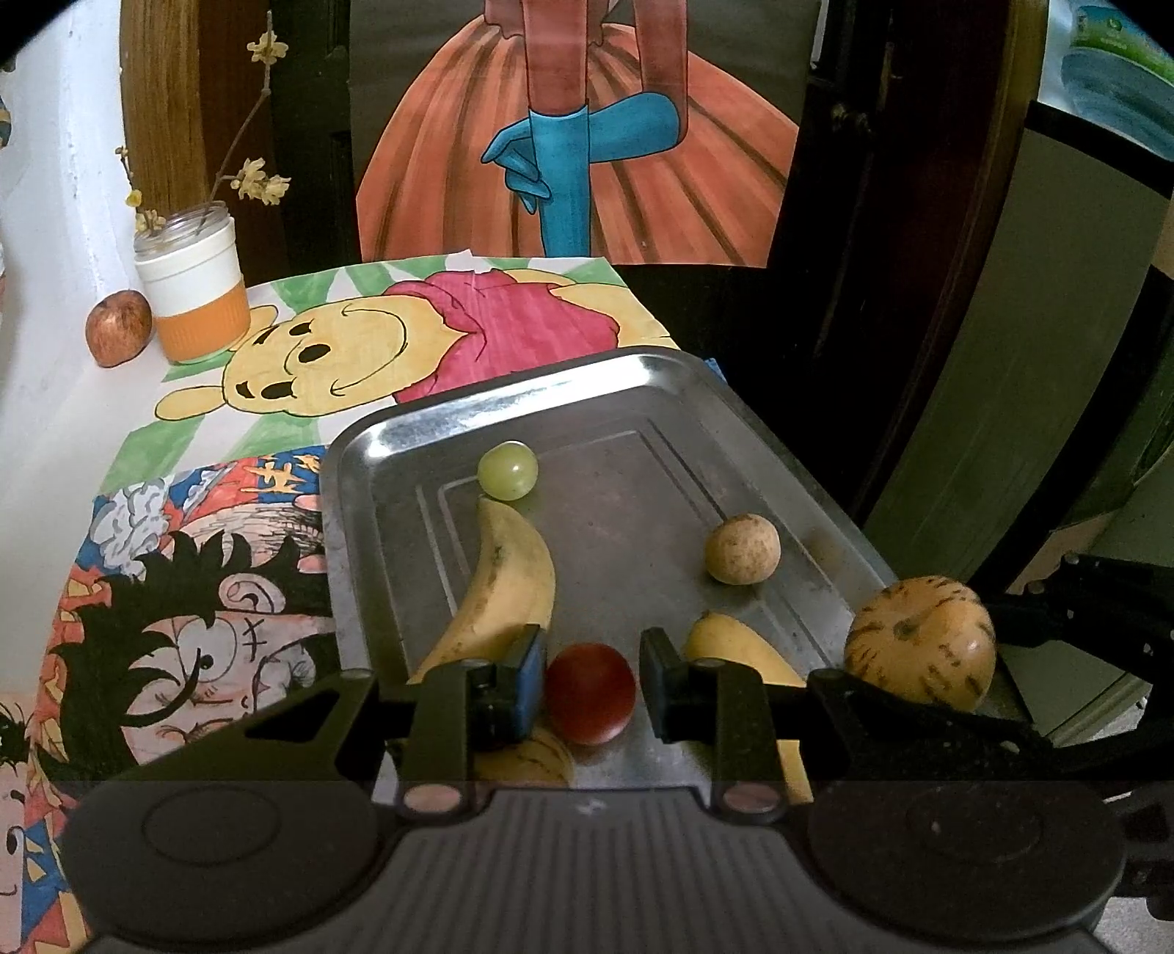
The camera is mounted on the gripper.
Question: width of the green grape? Measure in centimetres.
Answer: 2.7cm

Question: Find the distance between the green grape and the camera. Measure in centimetres.
Answer: 22.6cm

Question: Grasp planning: width of the round brown fruit seen at [742, 550]? Measure in centimetres.
Answer: 2.9cm

Question: please estimate depth for the banana
Measure in centimetres.
Answer: 17.4cm

Question: Which one is less deep in the scene, the small red fruit seen at [591, 698] or the round brown fruit seen at [742, 550]?
Answer: The small red fruit

Question: Tell me the distance between the small red fruit seen at [591, 698] and the banana seen at [507, 588]. Measure in centimetres.
Answer: 4.6cm

Question: How far does the camera sit from the steel tray? Measure in centimetres.
Answer: 29.1cm

